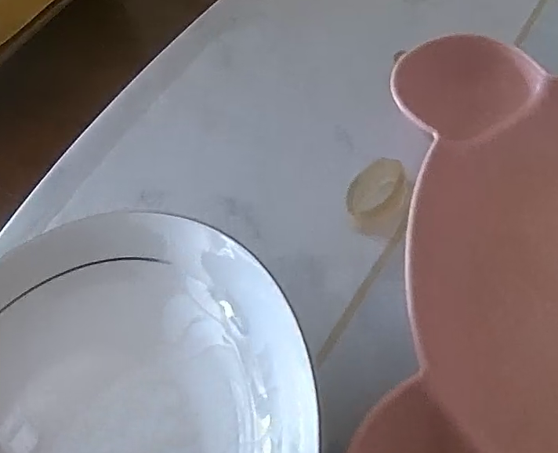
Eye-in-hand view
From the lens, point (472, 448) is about 6.8 in away.
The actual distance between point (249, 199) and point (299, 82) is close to 3.2 in.
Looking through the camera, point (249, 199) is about 10.8 in away.
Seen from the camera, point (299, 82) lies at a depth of 12.4 in.
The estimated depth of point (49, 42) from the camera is 72.6 in.
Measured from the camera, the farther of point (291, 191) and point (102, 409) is point (291, 191).
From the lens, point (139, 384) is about 7.2 in away.
